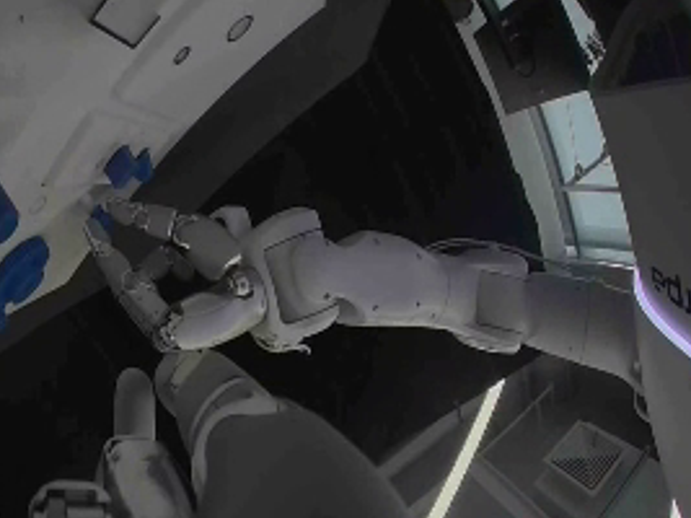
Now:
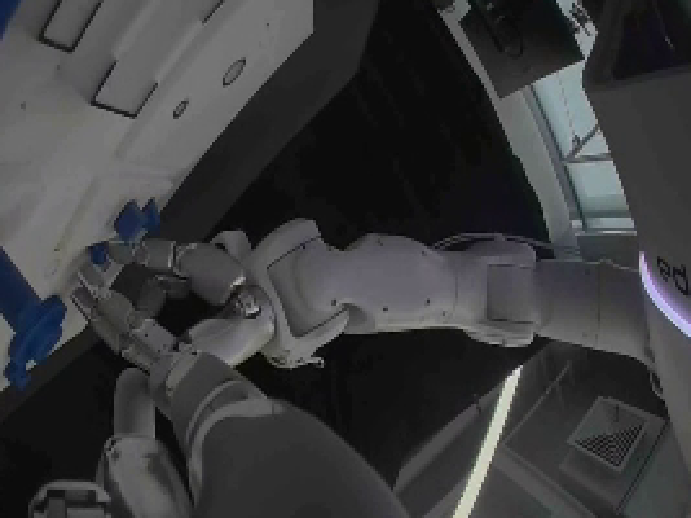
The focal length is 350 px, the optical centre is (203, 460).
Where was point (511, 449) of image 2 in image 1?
[487, 460]
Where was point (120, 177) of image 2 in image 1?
[115, 117]
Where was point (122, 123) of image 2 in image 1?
[121, 53]
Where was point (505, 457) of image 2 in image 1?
[482, 467]
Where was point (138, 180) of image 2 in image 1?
[133, 124]
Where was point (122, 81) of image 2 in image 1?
[125, 7]
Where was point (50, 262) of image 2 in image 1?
[36, 198]
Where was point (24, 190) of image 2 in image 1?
[14, 106]
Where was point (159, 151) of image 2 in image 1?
[157, 97]
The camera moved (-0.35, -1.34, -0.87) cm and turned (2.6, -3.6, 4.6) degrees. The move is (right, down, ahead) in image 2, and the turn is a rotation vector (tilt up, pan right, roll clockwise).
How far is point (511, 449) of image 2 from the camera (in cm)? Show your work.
Match in image 1: (487, 460)
Lens distortion: too large to triangulate
Depth ≈ 202.0 cm
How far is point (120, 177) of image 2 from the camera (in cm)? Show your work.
Match in image 1: (115, 117)
Lens distortion: too large to triangulate
Depth ≈ 20.4 cm
